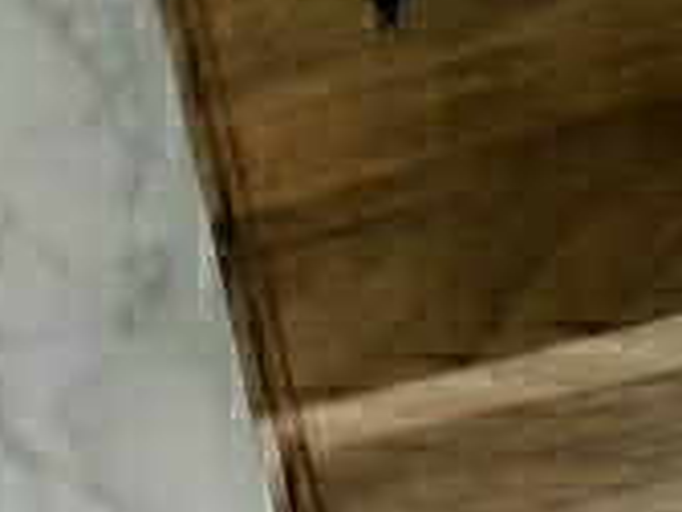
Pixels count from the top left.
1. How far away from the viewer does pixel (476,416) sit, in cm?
Looks like 40.7 cm.
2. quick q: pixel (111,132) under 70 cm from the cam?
yes
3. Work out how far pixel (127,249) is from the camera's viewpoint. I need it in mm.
The camera is 460 mm from pixel (127,249).
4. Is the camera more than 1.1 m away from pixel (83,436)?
no
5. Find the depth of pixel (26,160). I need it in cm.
Around 47.5 cm.
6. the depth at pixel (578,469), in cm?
About 39.6 cm.
